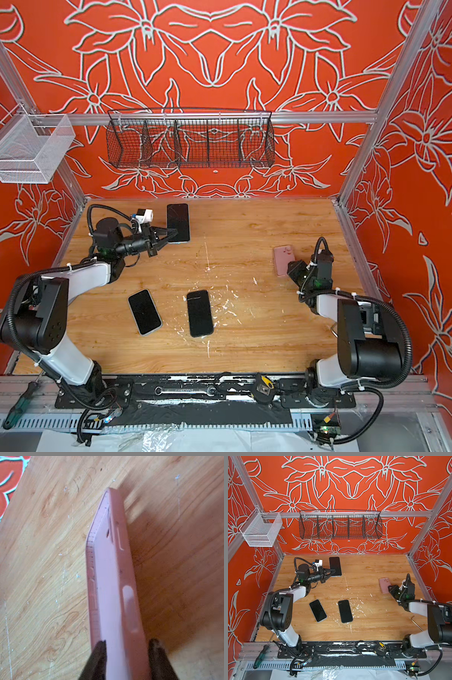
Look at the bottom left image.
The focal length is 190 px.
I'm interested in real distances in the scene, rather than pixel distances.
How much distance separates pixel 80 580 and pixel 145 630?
9.5cm

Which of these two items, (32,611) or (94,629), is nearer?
(94,629)

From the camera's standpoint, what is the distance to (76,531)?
22.8 cm

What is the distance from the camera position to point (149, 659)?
0.088 metres

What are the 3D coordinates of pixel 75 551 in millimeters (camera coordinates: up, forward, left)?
(19, 225, 42)

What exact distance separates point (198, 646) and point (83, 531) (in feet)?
0.515

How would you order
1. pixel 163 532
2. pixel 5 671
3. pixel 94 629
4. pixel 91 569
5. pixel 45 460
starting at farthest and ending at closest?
pixel 5 671 → pixel 45 460 → pixel 91 569 → pixel 94 629 → pixel 163 532

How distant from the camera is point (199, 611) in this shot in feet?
0.378

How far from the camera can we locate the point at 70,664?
0.214m

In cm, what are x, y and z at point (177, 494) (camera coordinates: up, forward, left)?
(5.0, 12.9, -4.8)

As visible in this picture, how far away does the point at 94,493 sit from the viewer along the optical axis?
20.7 cm

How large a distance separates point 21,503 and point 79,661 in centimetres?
31.7

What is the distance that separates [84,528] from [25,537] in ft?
0.606

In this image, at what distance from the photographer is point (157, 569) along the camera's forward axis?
13.9 cm

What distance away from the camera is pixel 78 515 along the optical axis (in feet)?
0.745

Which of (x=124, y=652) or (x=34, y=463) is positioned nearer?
(x=124, y=652)

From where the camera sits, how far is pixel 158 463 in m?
0.143

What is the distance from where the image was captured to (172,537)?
0.431 feet

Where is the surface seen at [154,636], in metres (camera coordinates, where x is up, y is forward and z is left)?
(-0.045, 0.138, -0.031)

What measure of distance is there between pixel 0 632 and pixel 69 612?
0.243 meters

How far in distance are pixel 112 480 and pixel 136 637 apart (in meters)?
0.149

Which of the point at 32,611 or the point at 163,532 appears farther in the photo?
the point at 32,611

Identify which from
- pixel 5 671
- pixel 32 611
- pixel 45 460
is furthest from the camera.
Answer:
pixel 5 671
